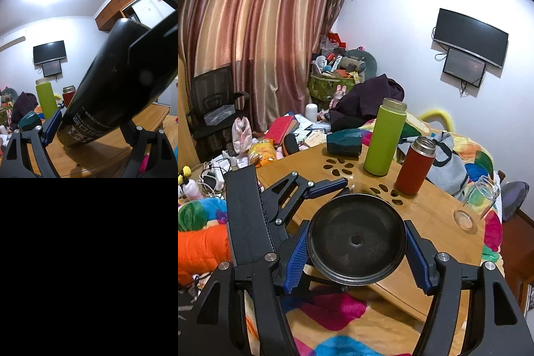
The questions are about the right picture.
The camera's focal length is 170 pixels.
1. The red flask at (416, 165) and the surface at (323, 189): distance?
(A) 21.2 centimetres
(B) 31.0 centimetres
A
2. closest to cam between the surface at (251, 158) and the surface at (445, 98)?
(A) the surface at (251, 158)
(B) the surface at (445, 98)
A
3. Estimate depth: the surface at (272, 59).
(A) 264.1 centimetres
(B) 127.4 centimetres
B
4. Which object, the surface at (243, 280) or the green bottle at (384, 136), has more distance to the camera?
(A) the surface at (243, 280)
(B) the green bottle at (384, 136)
B
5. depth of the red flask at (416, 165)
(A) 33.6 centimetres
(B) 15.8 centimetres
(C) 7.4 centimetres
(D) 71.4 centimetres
A
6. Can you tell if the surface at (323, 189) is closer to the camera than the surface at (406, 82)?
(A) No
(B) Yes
B
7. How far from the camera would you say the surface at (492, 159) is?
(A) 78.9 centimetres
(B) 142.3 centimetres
A
